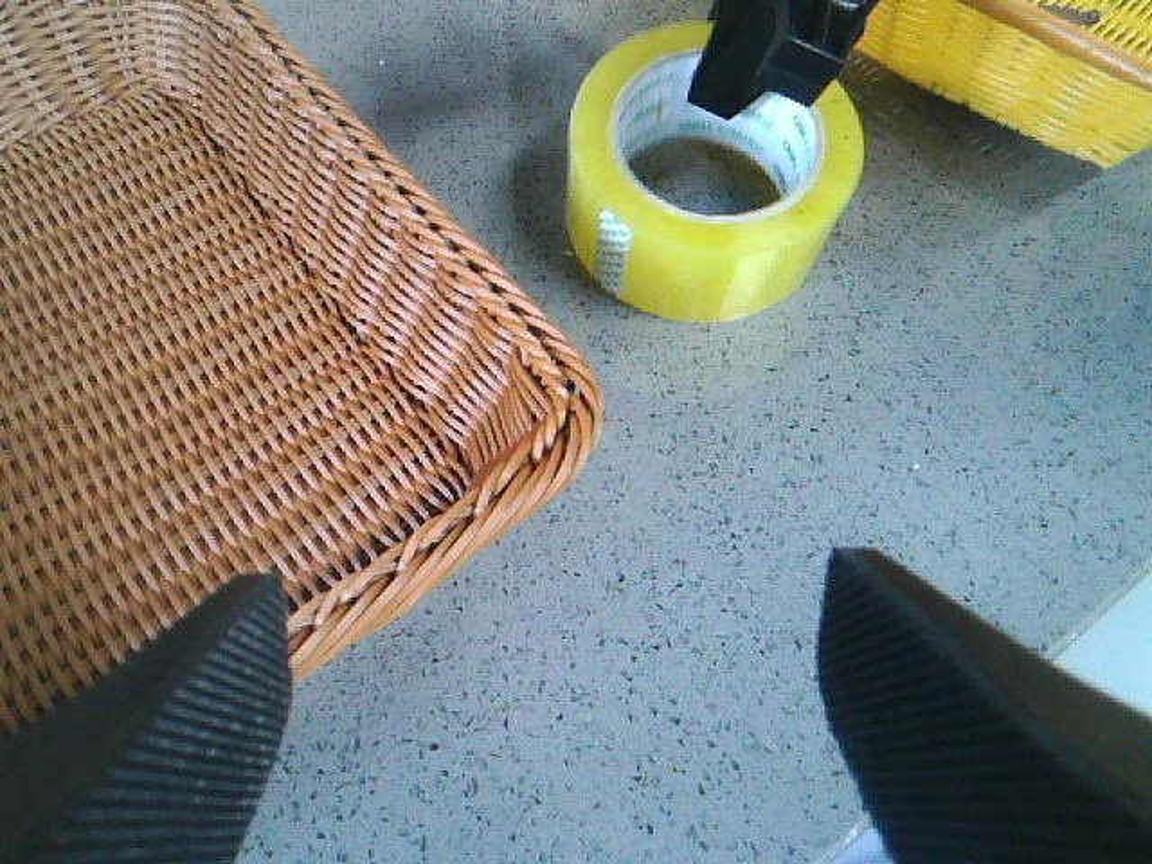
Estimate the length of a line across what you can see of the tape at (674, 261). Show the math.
Physical size ≈ 10.6 cm
Opposite edges: (571, 117), (824, 237)
Size in pixels = √((824 - 571)² + (237 - 117)²) = 280 px
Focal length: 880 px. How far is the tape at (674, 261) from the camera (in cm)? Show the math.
Distance from the camera = focal length · physical size / size in pixels = 880 · 10.6 / 280 = 33.3 cm
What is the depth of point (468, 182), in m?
0.401
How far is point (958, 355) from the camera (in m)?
0.341
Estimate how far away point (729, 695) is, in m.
0.275
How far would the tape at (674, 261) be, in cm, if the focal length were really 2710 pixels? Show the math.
Distance from the camera = focal length · physical size / size in pixels = 2710 · 10.6 / 280 = 102.6 cm
